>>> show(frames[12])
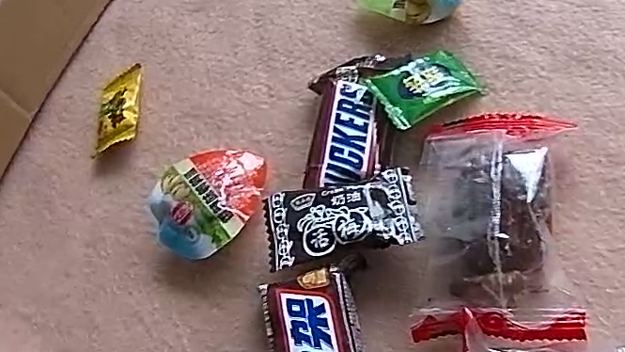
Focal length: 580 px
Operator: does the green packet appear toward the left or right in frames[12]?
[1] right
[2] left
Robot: [1]
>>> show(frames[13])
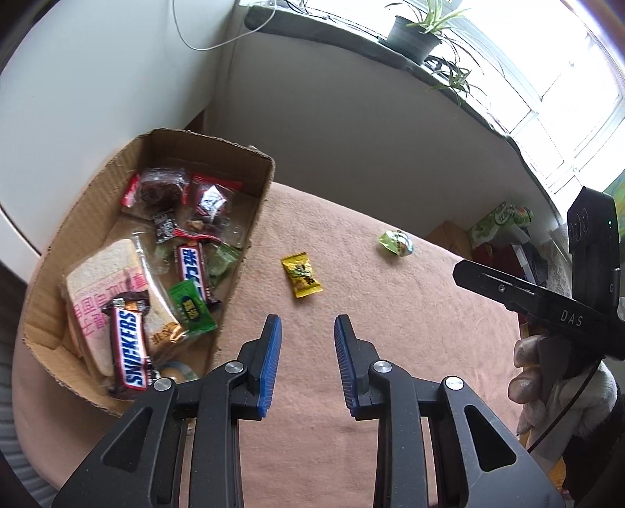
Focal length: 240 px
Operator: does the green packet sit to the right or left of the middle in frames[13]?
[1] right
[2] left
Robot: [2]
